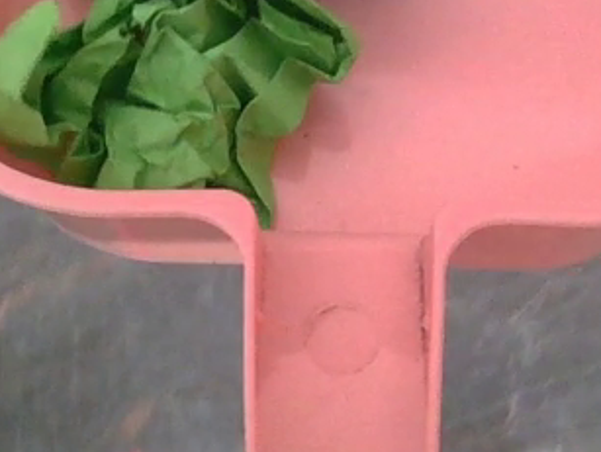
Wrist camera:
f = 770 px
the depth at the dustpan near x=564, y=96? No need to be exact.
The depth is 14 cm.
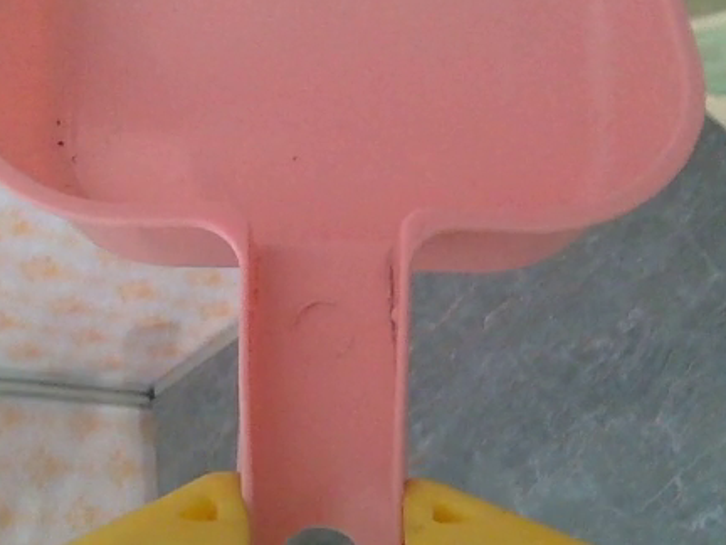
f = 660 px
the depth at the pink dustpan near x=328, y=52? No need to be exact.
The depth is 15 cm.
